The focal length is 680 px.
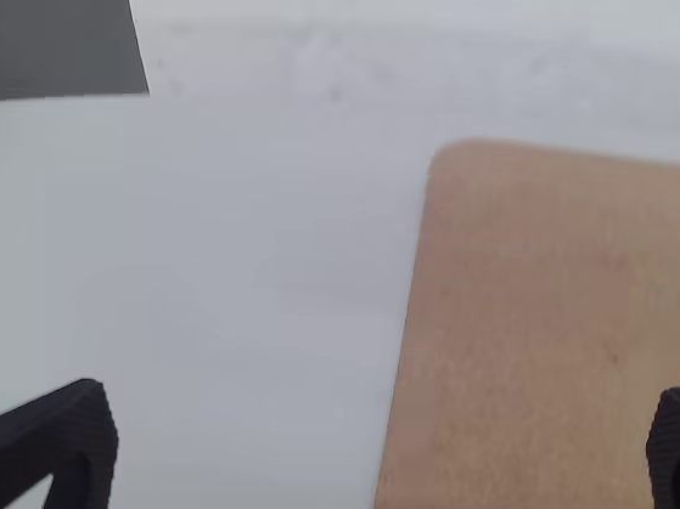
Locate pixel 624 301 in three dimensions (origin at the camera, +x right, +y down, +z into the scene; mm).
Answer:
(175, 29, 384)

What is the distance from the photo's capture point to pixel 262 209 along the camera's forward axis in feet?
1.519

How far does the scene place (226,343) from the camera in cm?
38.3

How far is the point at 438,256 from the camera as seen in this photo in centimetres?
42.1

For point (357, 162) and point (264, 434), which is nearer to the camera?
point (264, 434)

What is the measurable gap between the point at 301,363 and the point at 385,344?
49 mm

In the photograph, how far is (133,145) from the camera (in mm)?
531

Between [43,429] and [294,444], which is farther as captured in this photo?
[294,444]

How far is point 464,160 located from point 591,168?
10.0 centimetres

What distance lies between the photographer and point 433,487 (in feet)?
1.015

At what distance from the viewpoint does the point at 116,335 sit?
391 millimetres

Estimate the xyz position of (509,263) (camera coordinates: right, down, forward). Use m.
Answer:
(0.106, 0.005, 0.413)

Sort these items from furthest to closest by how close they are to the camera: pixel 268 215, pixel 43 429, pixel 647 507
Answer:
pixel 268 215 → pixel 647 507 → pixel 43 429

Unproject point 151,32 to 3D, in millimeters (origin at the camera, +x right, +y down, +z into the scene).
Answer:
(-244, -282, 776)

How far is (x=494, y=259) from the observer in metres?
0.416

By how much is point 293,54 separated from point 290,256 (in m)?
0.378

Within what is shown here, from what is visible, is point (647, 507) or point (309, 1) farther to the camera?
point (309, 1)

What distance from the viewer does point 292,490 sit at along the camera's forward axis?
12.44 inches

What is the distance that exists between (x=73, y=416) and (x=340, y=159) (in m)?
0.426

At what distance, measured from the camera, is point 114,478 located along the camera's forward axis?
0.323 m

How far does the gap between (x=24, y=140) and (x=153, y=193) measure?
18.5cm

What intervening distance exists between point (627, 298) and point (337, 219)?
198 mm

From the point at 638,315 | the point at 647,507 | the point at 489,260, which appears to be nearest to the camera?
the point at 647,507
